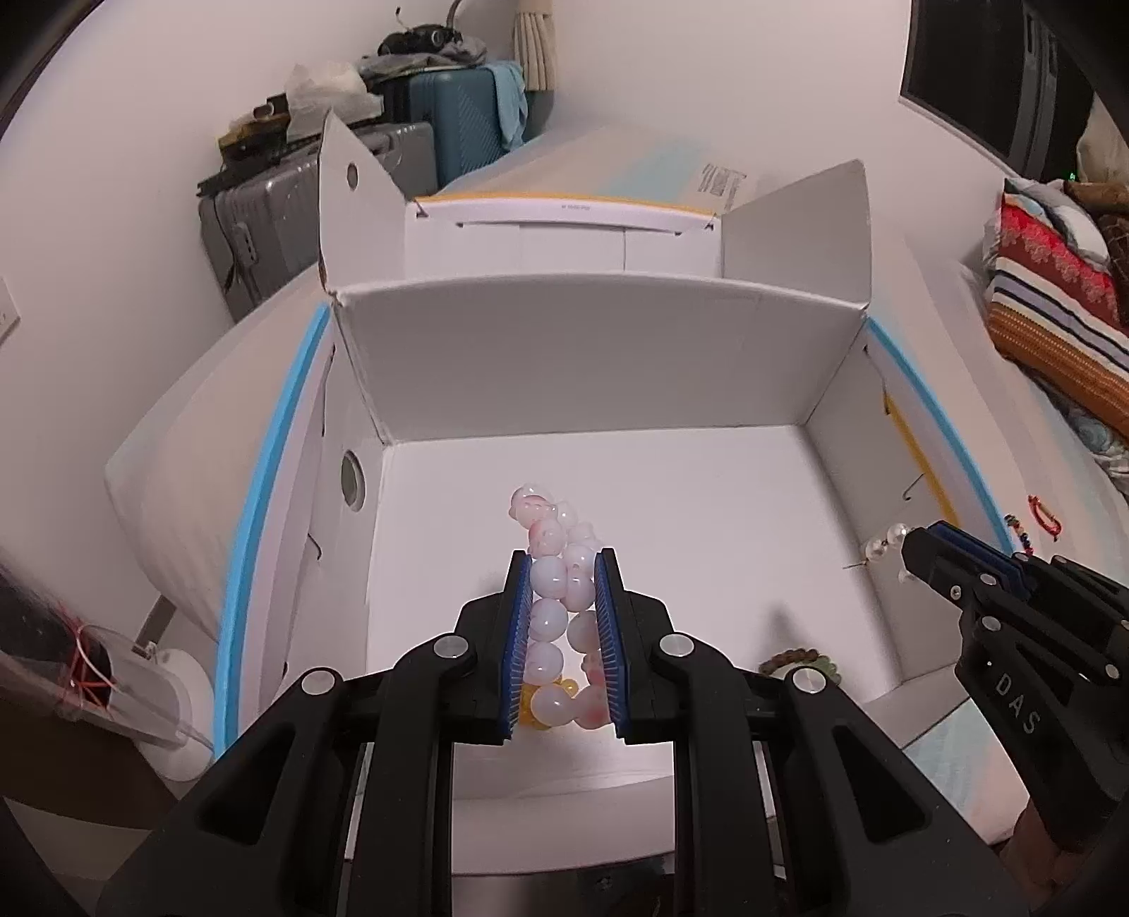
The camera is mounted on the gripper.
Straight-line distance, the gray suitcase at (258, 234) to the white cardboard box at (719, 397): 670mm.
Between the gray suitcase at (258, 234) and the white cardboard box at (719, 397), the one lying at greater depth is the gray suitcase.
